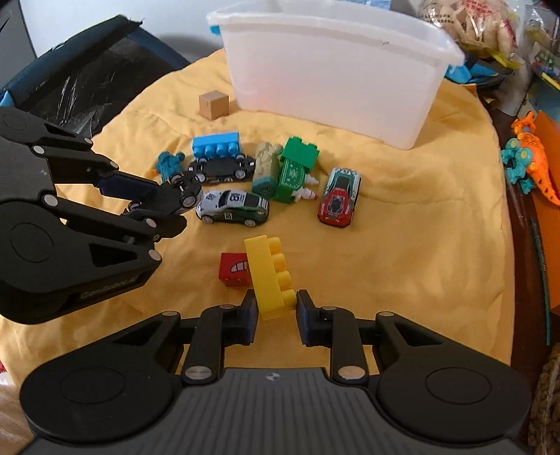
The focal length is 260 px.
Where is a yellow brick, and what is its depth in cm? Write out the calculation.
Location: (270, 277)
Endpoints: (261, 235), (281, 316)
Apparent size = √((281 − 261)² + (316 − 235)²) = 83 px
Real size ≈ 4.6 cm
Depth = focal length × real size / apparent size = 260 × 4.6 / 83 = 14.4 cm
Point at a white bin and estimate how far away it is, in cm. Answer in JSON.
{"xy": [333, 81], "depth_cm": 23.0}
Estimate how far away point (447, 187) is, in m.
0.211
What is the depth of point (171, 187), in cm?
16.9
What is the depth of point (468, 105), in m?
0.277
